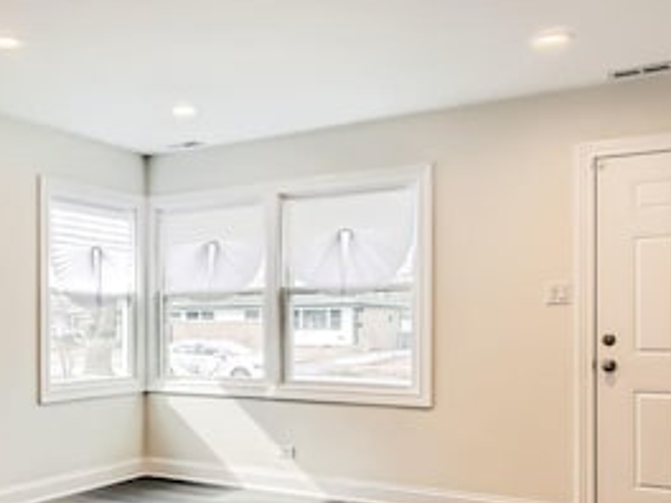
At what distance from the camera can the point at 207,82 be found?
14.7ft

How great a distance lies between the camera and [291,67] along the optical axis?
4303 millimetres

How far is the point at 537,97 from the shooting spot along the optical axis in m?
5.07

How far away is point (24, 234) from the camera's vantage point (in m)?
5.04

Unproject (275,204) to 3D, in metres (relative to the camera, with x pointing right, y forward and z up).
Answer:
(-0.44, 5.79, 0.32)

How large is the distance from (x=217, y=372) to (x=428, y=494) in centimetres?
177

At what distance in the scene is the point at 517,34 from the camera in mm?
4007

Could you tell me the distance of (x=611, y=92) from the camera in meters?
4.92

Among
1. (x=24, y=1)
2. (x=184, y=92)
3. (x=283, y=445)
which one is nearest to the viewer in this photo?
(x=24, y=1)

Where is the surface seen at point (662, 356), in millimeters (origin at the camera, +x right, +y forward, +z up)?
(1682, 4713, -575)

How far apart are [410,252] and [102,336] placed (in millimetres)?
2245

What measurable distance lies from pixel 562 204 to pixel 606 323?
27.7 inches

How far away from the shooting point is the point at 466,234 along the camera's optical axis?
5190 millimetres

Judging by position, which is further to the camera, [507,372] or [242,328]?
[242,328]

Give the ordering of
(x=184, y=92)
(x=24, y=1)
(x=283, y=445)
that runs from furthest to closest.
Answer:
1. (x=283, y=445)
2. (x=184, y=92)
3. (x=24, y=1)

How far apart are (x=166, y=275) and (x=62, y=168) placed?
3.98 ft

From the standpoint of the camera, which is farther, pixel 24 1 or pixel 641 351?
pixel 641 351

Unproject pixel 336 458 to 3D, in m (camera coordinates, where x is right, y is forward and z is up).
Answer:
(-0.01, 5.41, -1.36)

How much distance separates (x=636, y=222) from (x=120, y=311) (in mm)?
3425

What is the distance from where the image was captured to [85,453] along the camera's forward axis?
215 inches

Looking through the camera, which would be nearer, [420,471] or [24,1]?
[24,1]

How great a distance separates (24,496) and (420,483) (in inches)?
97.4

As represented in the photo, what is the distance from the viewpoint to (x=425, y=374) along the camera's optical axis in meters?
5.18
